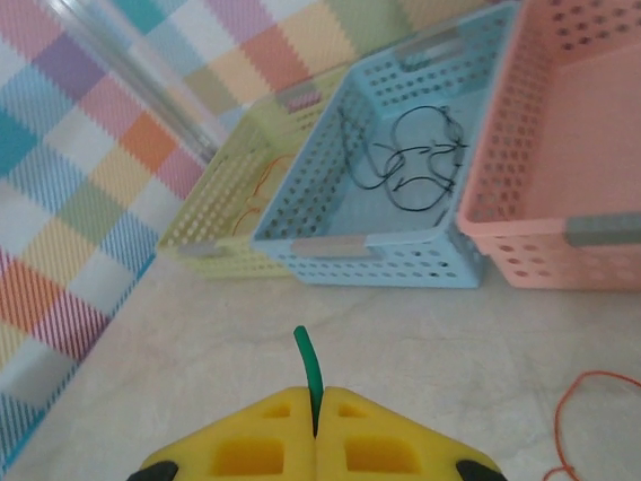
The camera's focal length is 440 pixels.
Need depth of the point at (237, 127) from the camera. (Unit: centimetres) 69.1cm
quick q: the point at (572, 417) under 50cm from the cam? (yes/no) yes
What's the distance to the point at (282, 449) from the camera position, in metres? 0.069m
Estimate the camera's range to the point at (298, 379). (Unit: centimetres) 39.8cm
